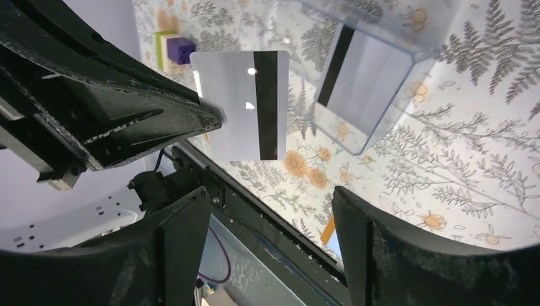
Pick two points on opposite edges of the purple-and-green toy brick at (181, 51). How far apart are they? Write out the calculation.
Real size ≈ 4.6 cm
Edges: (181, 37), (181, 64)
Apparent size = 64 - 37 = 27 px
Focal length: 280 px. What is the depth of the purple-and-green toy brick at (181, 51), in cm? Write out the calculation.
Distance from the camera = focal length × real size / apparent size = 280 × 4.6 / 27 = 47.7 cm
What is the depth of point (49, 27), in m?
0.136
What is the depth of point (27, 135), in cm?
14.5
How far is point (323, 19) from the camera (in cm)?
28.3
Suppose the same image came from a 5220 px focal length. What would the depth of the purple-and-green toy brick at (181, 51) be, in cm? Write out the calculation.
Distance from the camera = focal length × real size / apparent size = 5220 × 4.6 / 27 = 889.3 cm
